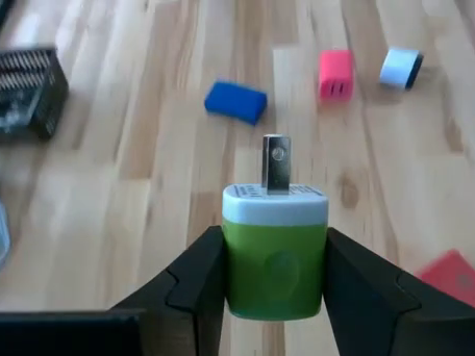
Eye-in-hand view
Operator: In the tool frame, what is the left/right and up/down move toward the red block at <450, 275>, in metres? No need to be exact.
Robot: right 0.14 m, down 0.09 m
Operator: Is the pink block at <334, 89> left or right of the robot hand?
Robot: right
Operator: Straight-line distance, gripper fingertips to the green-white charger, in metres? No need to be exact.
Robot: about 0.03 m
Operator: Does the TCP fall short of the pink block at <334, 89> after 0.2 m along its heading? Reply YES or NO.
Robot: YES
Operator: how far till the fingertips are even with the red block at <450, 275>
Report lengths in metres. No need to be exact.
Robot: about 0.11 m
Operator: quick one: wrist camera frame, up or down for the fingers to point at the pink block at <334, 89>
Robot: up
